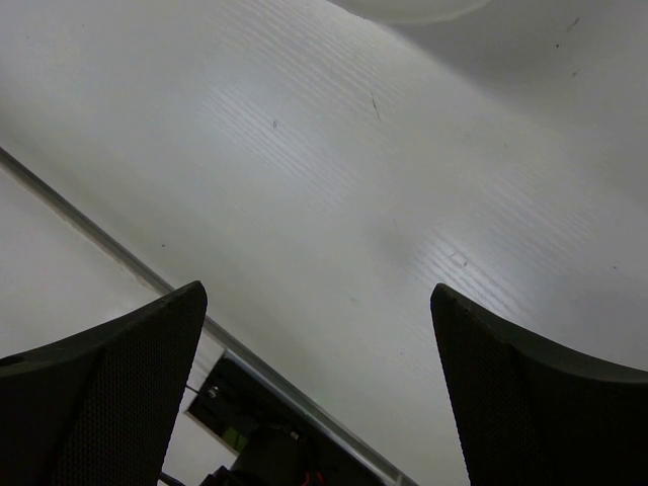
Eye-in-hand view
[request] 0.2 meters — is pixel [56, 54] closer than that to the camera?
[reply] nope
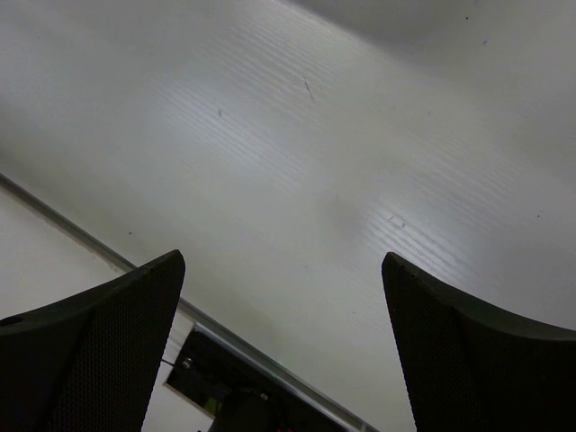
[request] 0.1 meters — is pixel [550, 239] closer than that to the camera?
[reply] nope
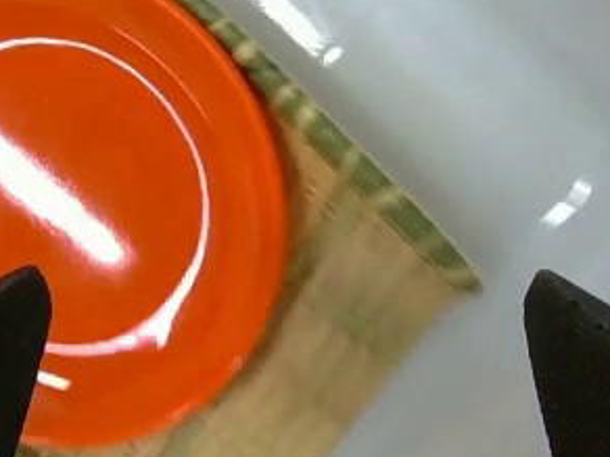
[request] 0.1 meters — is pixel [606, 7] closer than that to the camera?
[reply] nope
